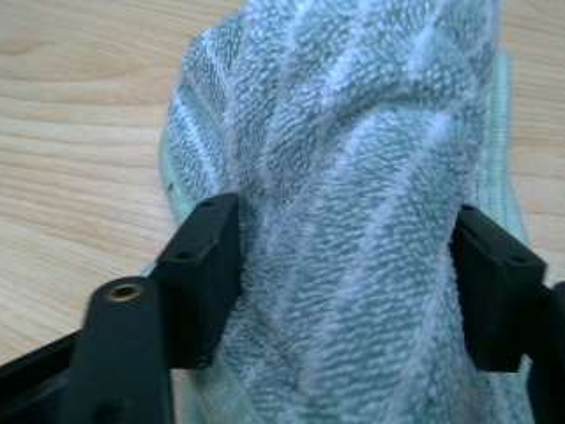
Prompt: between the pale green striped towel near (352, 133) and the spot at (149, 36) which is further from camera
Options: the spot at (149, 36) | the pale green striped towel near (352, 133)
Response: the spot at (149, 36)

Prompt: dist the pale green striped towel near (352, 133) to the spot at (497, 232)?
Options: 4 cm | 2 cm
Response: 4 cm

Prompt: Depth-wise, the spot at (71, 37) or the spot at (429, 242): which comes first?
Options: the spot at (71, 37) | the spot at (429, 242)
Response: the spot at (429, 242)

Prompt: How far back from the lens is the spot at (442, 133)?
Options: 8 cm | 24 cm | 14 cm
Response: 8 cm

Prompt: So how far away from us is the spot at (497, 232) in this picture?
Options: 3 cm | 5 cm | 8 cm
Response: 8 cm

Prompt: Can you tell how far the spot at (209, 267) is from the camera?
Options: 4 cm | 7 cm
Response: 7 cm

